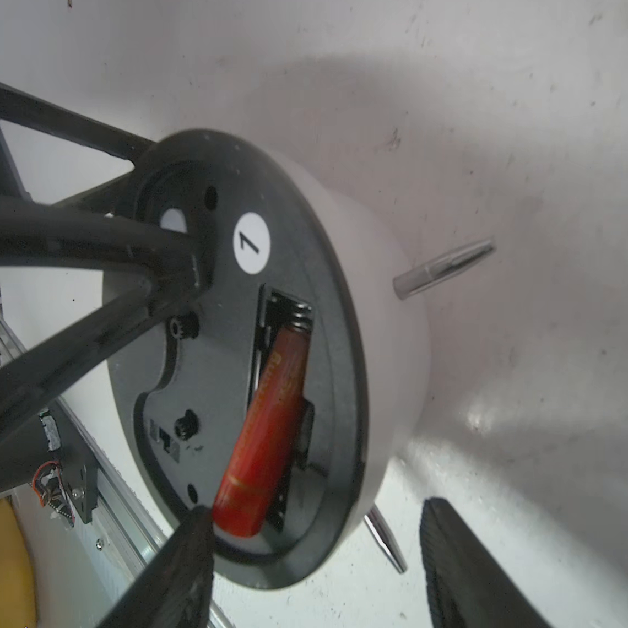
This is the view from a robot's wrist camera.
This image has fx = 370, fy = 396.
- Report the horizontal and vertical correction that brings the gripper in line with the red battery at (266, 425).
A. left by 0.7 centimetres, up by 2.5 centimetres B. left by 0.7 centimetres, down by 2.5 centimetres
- A
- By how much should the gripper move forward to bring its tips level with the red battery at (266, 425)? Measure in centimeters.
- 0.6 centimetres
